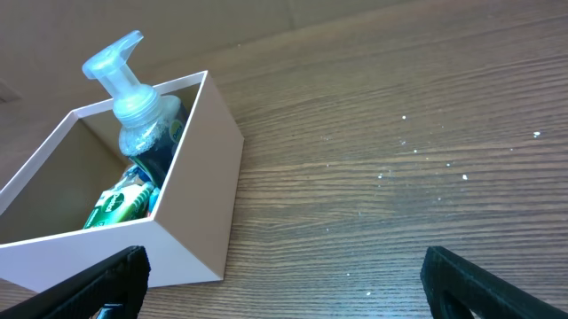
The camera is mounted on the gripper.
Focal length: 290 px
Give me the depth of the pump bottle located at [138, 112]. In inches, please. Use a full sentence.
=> Looking through the camera, the pump bottle located at [138, 112] is about 9.9 in away.
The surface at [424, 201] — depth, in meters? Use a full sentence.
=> The surface at [424, 201] appears at a camera distance of 0.243 m.
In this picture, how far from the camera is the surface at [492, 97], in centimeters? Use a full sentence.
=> The surface at [492, 97] lies at roughly 30.0 cm from the camera.
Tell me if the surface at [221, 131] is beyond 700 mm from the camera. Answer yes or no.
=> No
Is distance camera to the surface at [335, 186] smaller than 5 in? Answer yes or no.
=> No
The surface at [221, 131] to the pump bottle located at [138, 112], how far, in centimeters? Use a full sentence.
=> A string stretched from the surface at [221, 131] to the pump bottle located at [138, 112] would measure 8.4 cm.
